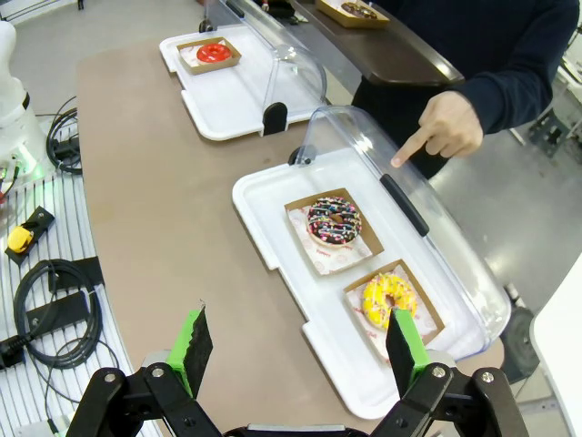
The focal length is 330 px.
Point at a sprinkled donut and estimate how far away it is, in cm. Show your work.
Location: (334, 222)
Opposite edges: (307, 221), (361, 221)
Span in the image = 361 - 307 = 54 px
True span ~ 9.2 cm
Depth = focal length * true span / span in the image = 330 * 9.2 / 54 = 56.2 cm
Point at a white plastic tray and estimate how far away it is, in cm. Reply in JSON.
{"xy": [362, 380], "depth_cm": 45.2}
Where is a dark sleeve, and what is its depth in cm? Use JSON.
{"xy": [507, 97], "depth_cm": 41.6}
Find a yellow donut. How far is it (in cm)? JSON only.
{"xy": [386, 287], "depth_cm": 50.2}
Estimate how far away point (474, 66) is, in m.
0.556
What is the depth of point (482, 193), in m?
2.097
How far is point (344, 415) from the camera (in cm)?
42.7
